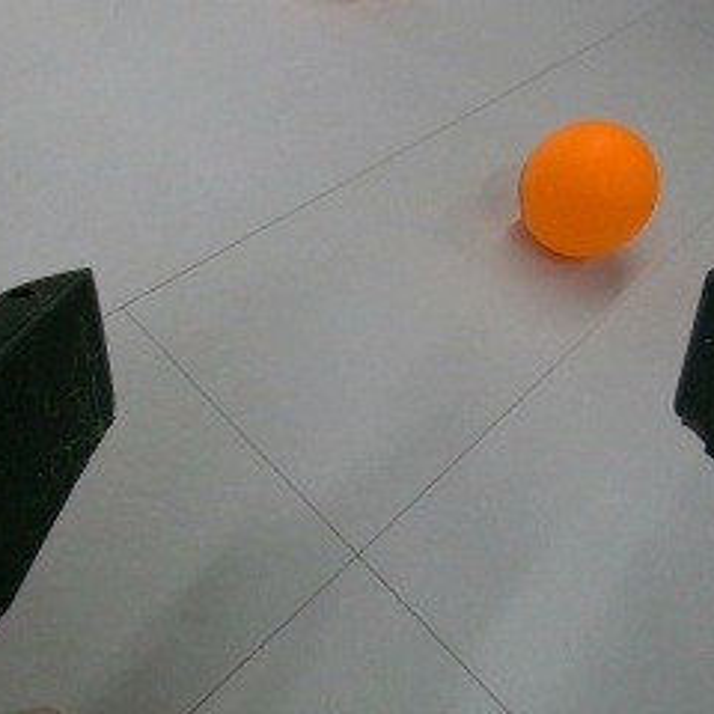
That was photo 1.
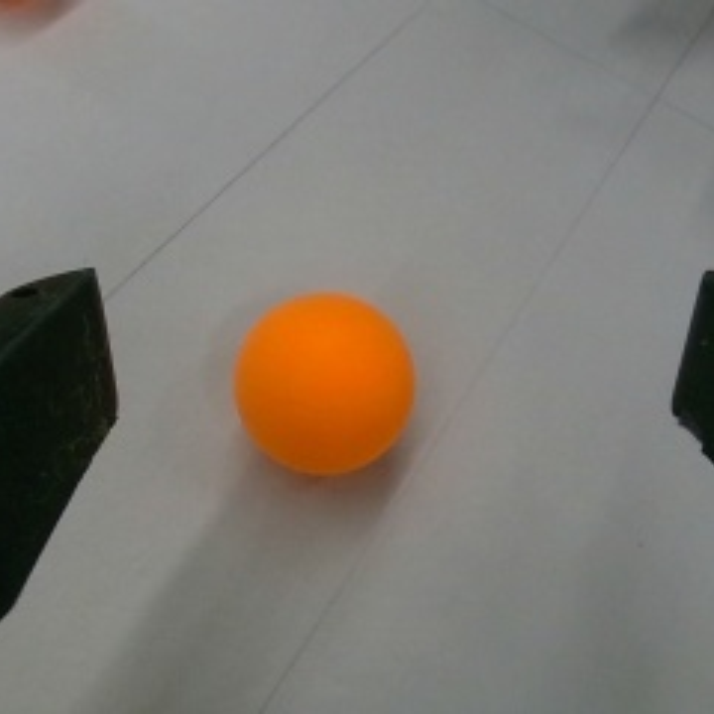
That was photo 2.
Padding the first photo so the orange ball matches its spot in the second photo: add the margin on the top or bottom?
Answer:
Top
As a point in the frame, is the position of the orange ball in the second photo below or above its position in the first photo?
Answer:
Below
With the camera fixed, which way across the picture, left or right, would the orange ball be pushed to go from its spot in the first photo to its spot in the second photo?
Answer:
Left
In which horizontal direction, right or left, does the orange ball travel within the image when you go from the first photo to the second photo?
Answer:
Left
